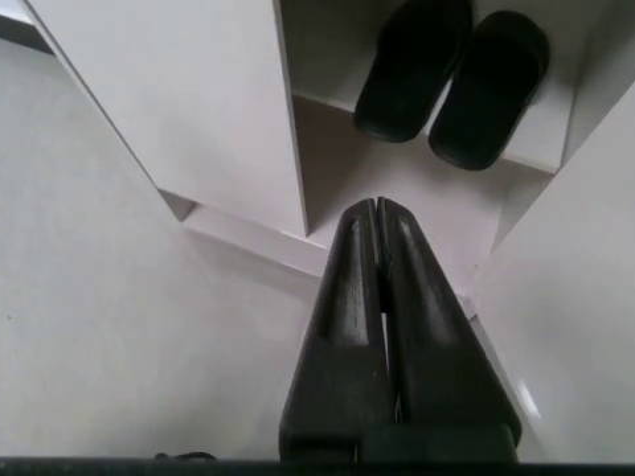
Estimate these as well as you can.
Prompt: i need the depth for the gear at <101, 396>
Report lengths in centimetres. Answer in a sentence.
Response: This image doesn't seem to have a gear in it.

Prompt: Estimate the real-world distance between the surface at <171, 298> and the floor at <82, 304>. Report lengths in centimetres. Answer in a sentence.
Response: It comes to 16.7 cm.

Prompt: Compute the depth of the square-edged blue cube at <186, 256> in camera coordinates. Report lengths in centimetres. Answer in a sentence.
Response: I can't spot any square-edged blue cube.

